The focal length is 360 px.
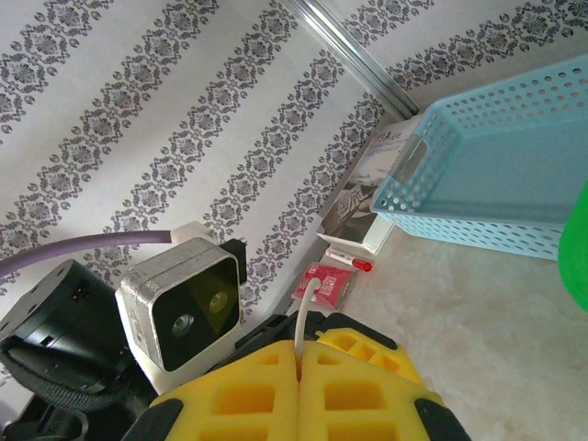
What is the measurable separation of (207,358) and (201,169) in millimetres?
574

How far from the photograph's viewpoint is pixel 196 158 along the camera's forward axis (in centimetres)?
69.3

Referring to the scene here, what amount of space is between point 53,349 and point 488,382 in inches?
14.24

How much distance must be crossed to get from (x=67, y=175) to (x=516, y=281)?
2.257 feet

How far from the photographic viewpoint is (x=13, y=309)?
21.1cm

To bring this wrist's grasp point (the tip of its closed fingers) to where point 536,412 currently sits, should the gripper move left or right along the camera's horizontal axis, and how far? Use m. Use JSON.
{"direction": "right", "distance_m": 0.204}

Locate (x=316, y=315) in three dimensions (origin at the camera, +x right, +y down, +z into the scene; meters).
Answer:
(0.012, 0.050, 0.200)

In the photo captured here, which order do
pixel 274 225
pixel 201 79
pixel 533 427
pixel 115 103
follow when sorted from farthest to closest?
pixel 274 225 > pixel 201 79 > pixel 115 103 > pixel 533 427

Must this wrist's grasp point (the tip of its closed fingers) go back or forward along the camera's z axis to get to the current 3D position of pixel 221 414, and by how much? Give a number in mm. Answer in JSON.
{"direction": "back", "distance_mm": 28}

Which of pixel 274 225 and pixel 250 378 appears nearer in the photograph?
pixel 250 378

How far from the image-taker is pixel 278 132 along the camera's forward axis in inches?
29.30

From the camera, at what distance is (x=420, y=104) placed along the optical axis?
800 mm

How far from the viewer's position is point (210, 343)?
6.52 inches

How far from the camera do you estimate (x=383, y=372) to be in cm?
7.3

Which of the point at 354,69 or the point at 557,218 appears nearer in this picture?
the point at 557,218

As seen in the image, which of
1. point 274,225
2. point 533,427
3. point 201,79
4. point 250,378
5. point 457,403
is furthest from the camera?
point 274,225

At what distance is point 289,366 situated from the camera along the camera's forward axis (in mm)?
76

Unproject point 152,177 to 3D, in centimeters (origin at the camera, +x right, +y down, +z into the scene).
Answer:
(-26.4, -8.7, 66.9)

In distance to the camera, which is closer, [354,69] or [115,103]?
[115,103]

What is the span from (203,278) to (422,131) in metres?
0.503

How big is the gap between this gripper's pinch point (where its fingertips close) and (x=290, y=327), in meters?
0.102

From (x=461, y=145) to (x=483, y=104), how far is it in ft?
0.285

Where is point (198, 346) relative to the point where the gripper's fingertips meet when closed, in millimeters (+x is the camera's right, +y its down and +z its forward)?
(-43, 19, 66)

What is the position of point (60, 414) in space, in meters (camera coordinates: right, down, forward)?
(-0.153, 0.124, 0.233)

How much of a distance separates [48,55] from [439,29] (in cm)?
64.5

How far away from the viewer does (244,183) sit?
734 millimetres

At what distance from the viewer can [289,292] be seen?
0.778m
